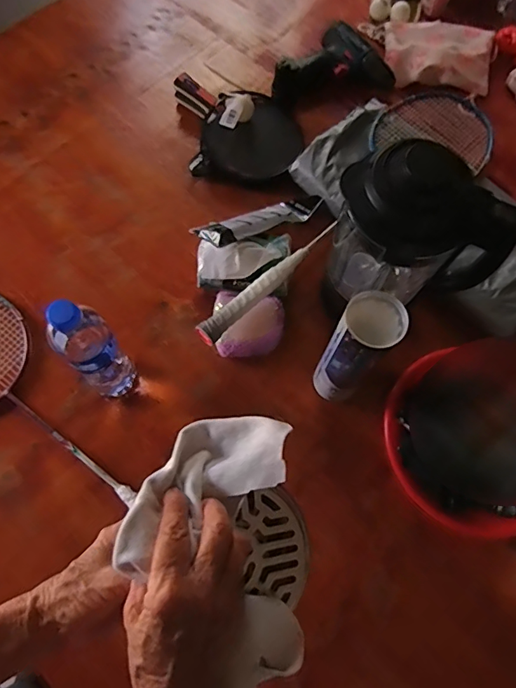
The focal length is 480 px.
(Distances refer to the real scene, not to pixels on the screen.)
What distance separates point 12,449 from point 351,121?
2.431 feet

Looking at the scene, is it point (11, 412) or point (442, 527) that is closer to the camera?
point (442, 527)

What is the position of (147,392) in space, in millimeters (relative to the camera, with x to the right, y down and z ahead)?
(-162, 70, 699)

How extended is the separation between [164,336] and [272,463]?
39.4 cm

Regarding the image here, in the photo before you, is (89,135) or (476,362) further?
(89,135)

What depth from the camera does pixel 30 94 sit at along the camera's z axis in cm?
86.1

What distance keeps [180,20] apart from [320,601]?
1.077 meters

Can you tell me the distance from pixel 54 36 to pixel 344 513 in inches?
38.99

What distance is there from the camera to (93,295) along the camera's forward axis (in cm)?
73.4

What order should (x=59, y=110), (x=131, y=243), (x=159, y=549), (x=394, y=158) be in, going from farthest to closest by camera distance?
(x=59, y=110), (x=131, y=243), (x=394, y=158), (x=159, y=549)

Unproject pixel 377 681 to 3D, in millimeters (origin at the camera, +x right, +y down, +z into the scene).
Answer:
(139, 390, 555)

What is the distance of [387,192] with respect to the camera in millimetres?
501

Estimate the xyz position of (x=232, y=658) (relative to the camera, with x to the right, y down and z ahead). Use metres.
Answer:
(-0.017, 0.218, 0.333)

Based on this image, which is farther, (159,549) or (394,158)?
(394,158)

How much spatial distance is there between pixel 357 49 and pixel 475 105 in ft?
0.784

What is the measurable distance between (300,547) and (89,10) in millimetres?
1050

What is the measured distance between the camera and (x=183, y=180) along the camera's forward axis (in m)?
0.822

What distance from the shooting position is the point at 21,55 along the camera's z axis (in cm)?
89.2

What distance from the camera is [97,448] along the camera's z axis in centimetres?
68.2

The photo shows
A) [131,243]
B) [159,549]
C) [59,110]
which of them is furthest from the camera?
[59,110]

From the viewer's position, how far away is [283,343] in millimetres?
727

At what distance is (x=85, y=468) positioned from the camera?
2.142 feet

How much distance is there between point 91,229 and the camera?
780mm
